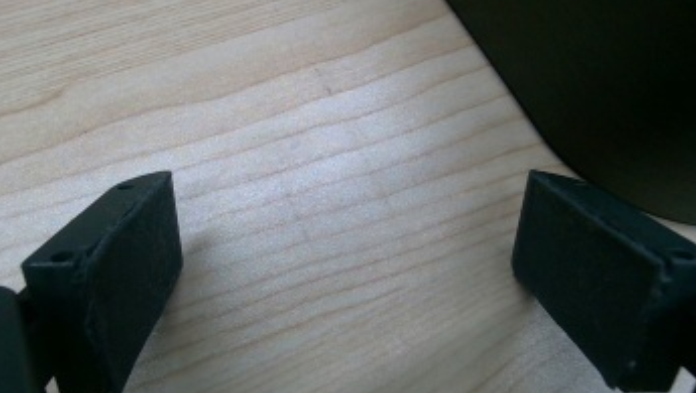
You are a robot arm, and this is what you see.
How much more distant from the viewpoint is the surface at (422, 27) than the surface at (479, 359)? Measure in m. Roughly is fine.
0.04 m
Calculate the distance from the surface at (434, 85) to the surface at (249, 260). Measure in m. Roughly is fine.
0.07 m
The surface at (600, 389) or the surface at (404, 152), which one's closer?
the surface at (600, 389)
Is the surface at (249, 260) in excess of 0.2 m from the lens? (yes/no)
no
